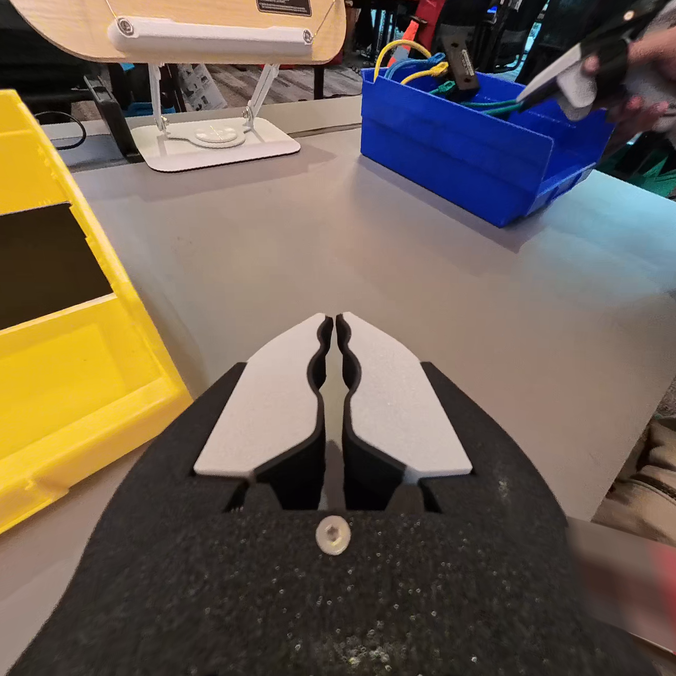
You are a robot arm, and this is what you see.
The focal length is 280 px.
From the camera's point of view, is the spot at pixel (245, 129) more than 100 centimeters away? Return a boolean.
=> False
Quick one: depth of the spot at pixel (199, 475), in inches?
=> I'd estimate 2.5 inches.
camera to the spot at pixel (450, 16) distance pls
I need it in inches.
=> Looks like 82.7 inches.
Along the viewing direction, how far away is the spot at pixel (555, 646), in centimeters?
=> Estimated at 3.8 centimeters.
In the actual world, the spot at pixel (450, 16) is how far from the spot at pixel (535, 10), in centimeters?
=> approx 109.4 centimeters
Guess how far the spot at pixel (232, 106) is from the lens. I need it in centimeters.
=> I'd say 256.6 centimeters.
